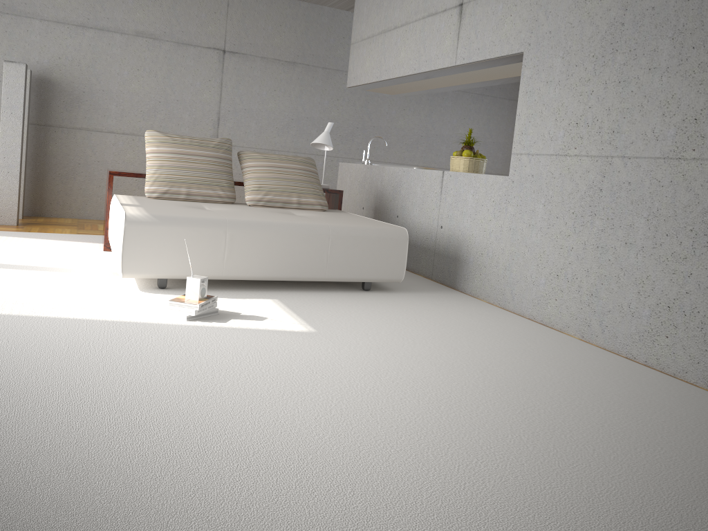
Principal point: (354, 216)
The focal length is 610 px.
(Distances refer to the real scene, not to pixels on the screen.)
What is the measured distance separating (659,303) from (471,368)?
3.95 ft

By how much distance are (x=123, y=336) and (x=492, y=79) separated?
14.2 feet

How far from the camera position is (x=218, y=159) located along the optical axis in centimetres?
558

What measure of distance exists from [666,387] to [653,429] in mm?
680

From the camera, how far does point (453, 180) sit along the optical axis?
5.43 m

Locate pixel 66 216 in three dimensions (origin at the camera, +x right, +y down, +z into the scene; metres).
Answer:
(-3.51, 0.00, 7.46)

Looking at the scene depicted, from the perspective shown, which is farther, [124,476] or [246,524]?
[124,476]

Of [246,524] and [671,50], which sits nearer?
[246,524]

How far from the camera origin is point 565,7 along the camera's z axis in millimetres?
4275

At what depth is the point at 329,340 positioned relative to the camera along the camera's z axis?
3363 mm

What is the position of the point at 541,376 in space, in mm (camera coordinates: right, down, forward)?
(953, 812, 3103)

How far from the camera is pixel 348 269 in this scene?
183 inches

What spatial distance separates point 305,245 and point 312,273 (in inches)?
8.9

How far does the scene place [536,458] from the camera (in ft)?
7.10

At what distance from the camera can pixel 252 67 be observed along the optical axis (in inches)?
322

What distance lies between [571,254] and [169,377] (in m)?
2.72

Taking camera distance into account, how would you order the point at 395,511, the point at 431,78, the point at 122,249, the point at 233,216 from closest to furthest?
the point at 395,511, the point at 122,249, the point at 233,216, the point at 431,78

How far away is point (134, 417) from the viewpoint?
217 cm

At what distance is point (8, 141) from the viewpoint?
6296mm

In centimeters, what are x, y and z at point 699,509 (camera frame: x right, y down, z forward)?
(108, 92, 191)

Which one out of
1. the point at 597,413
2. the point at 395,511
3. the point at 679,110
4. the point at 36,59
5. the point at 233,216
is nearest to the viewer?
the point at 395,511

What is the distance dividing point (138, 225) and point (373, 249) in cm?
172

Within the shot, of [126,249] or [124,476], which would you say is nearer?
[124,476]
